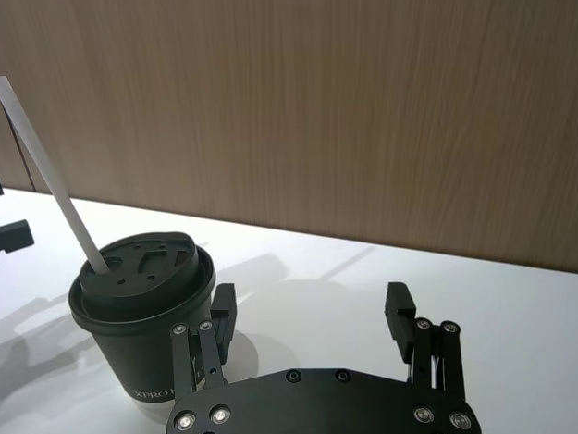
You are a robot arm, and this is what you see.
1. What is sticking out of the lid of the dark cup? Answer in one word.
Straw
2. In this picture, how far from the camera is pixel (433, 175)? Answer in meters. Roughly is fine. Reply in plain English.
That's 0.39 meters.
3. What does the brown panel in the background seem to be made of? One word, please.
Wood
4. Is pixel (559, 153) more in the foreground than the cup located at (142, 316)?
nope
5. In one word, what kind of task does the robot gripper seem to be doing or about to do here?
Grasping
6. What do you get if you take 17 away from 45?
It's 28
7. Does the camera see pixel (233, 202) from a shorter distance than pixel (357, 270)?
nope
